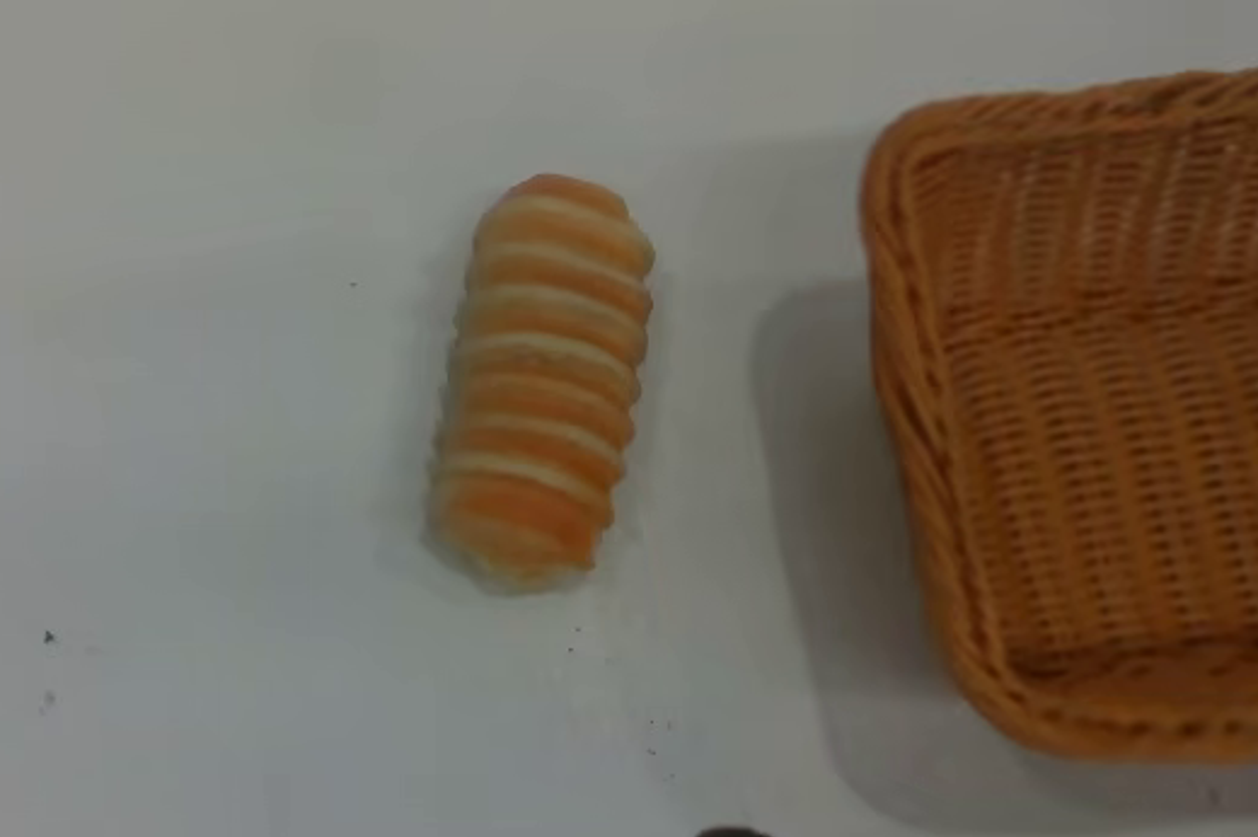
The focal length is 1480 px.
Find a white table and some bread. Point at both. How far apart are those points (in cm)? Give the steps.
White table: at (76, 797), depth ≈ 45.2 cm
Bread: at (545, 378), depth ≈ 47.6 cm
Offset in the image plane ≈ 19.4 cm
Depth offset = 47.6 - 45.2 = 2.4 cm
Straight-line distance = √(offset in the image plane² + depth offset²) = √(19.4² + 2.4²) = 19.5 cm
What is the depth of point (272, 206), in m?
0.538
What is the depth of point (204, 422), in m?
0.503
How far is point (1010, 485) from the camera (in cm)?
49.1
